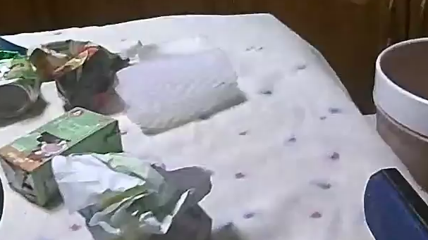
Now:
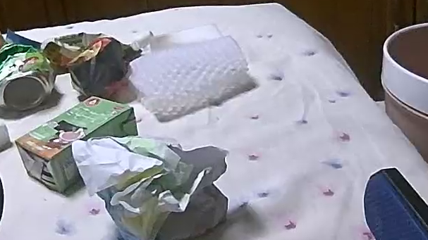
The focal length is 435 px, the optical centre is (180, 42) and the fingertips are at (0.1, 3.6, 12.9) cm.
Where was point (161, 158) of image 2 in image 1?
[144, 178]
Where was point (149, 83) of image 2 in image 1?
[136, 95]
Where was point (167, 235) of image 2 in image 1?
out of view
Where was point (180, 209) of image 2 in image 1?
[162, 231]
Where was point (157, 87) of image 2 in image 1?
[144, 99]
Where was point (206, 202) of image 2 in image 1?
[190, 224]
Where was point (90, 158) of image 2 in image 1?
[71, 175]
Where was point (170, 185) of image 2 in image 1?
[152, 206]
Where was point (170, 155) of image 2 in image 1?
[153, 174]
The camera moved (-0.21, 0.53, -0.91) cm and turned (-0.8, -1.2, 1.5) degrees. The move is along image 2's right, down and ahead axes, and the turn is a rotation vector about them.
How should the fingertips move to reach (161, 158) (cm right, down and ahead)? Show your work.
In image 1: (144, 178)
Lens distortion: too large to triangulate
Depth ≈ 21.6 cm
Right of the camera ≈ -1.0 cm
Down from the camera ≈ 5.9 cm
From the fingertips = (right, down, depth) - fingertips = (-1.0, 5.9, 21.6) - (0.1, 3.6, 12.9) = (-1.1, 2.3, 8.7) cm
Is that point where the fingertips would close? no
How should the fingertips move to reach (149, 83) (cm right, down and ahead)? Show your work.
In image 1: (136, 95)
Lens distortion: small
Without the rotation = (136, 95) rotated by (0.8, 1.2, -1.5) degrees = (147, 90)
Shift in y = 90 - 83 = 7 px, too small to triangulate
Depth ≈ 38.6 cm
Right of the camera = (x - centre x) × depth / focal length = (149 - 180) × 38.6 / 435 = -2.8 cm
Down from the camera = (y - centre y) × depth / focal length = (83 - 42) × 38.6 / 435 = 3.6 cm
From the fingertips = (right, down, depth) - fingertips = (-2.8, 3.6, 38.6) - (0.1, 3.6, 12.9) = (-2.9, 0.0, 25.7) cm
Is that point where the fingertips would close? no
